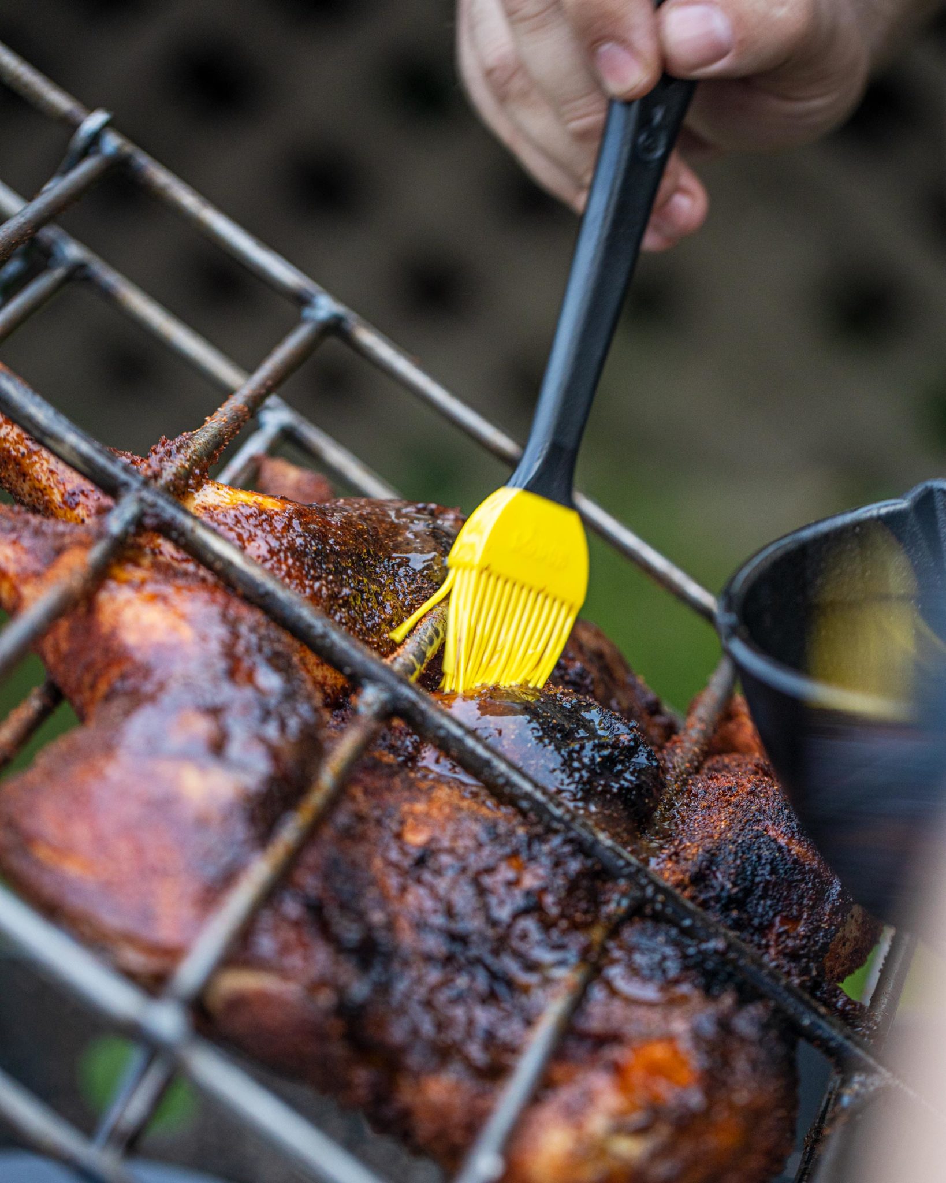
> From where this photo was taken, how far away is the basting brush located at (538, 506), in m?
The camera is 0.463 m from the basting brush located at (538, 506).
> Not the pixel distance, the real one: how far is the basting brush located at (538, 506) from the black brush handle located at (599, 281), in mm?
My estimate is 67 mm.
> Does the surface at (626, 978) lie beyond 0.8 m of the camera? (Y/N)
N
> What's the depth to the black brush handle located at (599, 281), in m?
Somewhere near 0.475 m.
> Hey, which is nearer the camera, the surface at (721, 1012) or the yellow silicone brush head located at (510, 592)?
The closer one is the surface at (721, 1012).
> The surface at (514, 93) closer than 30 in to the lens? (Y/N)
Y
